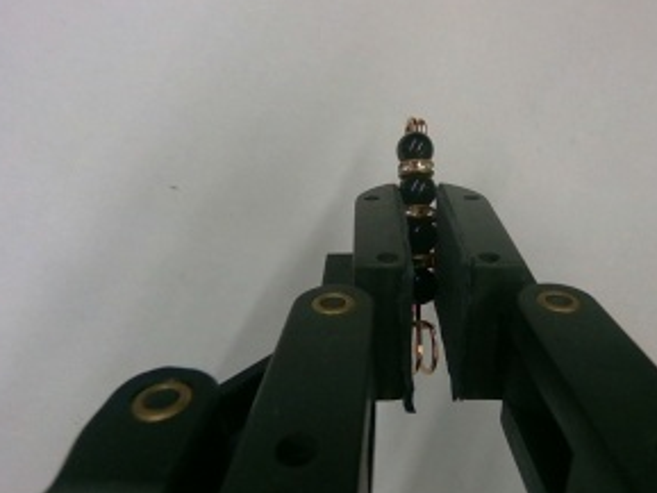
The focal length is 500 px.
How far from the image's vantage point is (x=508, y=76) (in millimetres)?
155

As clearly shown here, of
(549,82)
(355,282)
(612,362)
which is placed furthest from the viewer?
(549,82)

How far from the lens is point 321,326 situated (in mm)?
72

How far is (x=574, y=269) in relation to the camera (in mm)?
140

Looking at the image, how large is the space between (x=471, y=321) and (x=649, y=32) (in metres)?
0.14

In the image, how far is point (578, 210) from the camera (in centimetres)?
14.4

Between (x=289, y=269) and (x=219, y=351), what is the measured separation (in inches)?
1.16

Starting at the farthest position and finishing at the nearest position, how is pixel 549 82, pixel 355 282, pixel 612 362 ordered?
1. pixel 549 82
2. pixel 355 282
3. pixel 612 362

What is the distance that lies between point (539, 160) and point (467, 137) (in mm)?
24

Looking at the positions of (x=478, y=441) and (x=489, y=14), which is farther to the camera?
(x=489, y=14)

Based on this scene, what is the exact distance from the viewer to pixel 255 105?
0.16 meters

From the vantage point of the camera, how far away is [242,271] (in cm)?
14.5

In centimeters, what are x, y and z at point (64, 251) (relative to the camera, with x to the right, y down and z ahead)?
(-7.4, 0.1, 14.8)

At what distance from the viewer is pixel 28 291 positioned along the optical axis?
0.15 meters

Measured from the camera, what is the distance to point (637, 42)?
6.14 inches

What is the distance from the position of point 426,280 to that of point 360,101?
75 mm

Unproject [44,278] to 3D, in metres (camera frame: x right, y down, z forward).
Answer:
(-0.079, 0.009, 0.147)

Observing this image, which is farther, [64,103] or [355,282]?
[64,103]

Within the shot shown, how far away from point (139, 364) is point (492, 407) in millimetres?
98

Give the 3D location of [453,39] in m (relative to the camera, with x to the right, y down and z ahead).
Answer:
(0.041, -0.068, 0.159)

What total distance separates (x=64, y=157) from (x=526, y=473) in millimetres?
148

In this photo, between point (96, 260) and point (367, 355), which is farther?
point (96, 260)

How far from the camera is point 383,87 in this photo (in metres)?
0.16
